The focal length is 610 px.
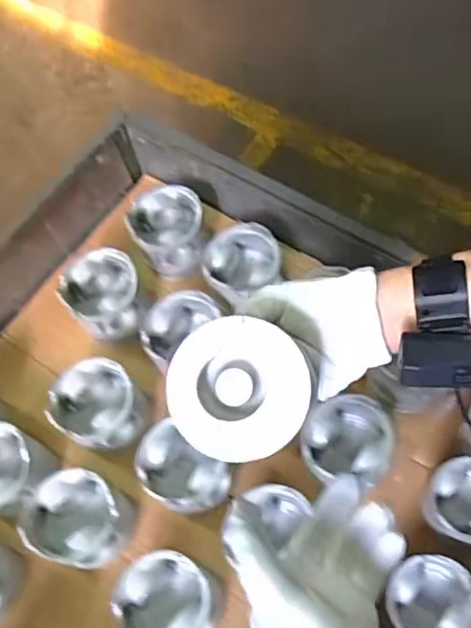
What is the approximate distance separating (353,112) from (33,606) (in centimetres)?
156.8

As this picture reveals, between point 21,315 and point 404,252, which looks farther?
point 21,315

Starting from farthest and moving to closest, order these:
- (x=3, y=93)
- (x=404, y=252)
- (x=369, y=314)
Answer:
(x=3, y=93), (x=404, y=252), (x=369, y=314)

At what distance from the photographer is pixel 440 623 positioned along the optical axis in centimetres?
60.7

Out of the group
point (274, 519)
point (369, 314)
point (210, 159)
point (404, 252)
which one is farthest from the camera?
point (210, 159)

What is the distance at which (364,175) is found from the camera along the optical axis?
156.1cm

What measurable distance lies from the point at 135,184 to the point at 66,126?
88.9cm

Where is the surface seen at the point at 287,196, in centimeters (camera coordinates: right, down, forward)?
(6.4, -14.0, 74.1)

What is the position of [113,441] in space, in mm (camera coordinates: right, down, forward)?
(-131, 140, 669)

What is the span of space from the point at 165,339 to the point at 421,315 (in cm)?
38.3

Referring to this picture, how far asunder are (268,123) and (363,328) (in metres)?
1.349

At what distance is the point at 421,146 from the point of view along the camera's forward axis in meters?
1.811

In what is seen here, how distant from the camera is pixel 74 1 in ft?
6.275

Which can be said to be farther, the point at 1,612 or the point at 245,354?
the point at 1,612

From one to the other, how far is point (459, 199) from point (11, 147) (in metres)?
1.138

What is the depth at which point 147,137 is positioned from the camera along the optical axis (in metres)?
0.817

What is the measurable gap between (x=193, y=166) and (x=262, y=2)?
144.7 cm

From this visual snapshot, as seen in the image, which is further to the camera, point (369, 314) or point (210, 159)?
point (210, 159)

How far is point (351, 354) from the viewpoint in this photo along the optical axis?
0.437m

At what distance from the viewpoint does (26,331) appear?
79.6cm

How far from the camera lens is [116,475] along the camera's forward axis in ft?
2.342

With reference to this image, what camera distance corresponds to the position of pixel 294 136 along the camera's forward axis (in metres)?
1.598

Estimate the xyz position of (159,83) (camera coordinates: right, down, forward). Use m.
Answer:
(-0.201, -0.620, 1.724)
